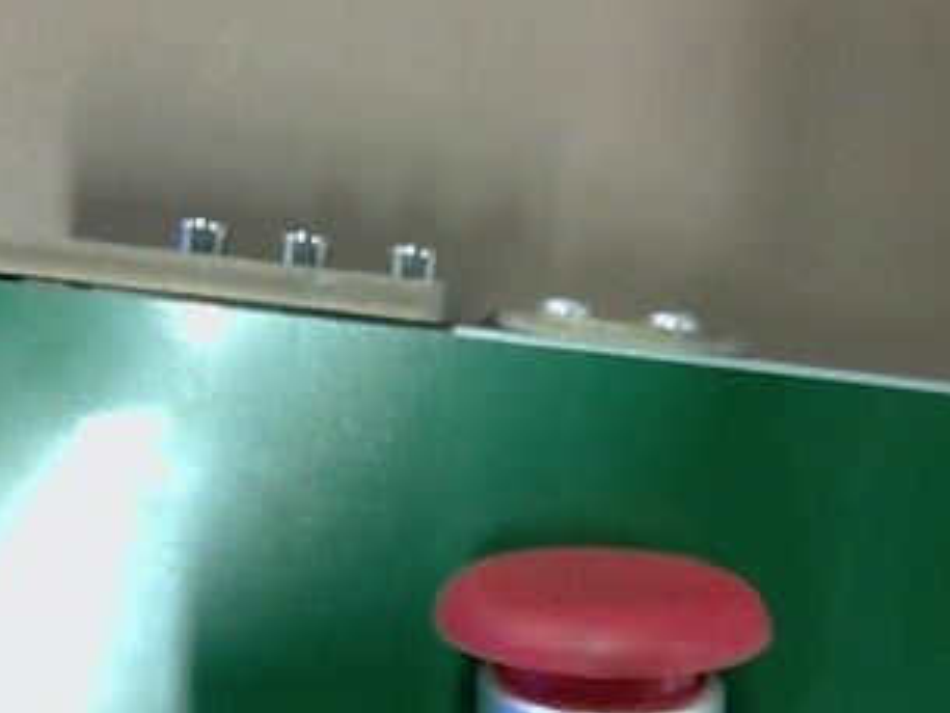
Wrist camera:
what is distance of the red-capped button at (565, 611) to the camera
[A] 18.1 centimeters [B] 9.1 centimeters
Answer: A
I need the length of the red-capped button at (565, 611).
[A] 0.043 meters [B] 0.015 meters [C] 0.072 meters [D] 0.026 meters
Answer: A
